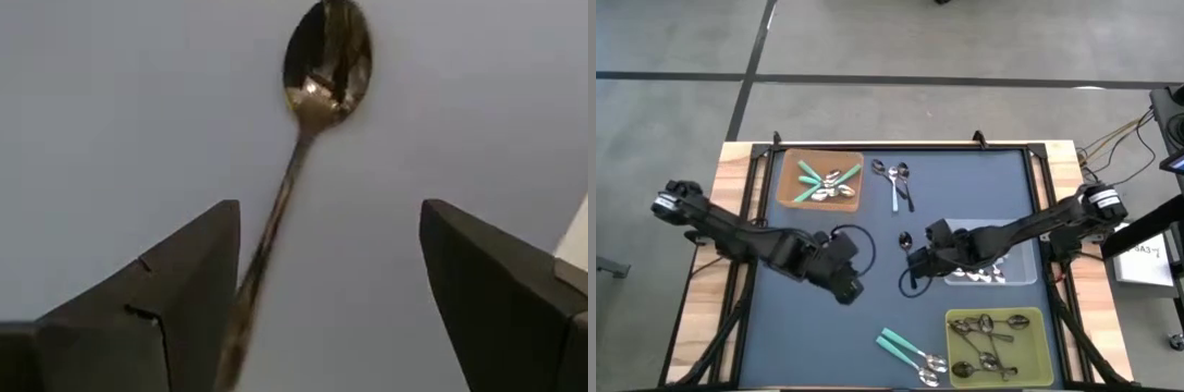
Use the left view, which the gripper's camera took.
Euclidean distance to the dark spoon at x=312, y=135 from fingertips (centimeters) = 10.0
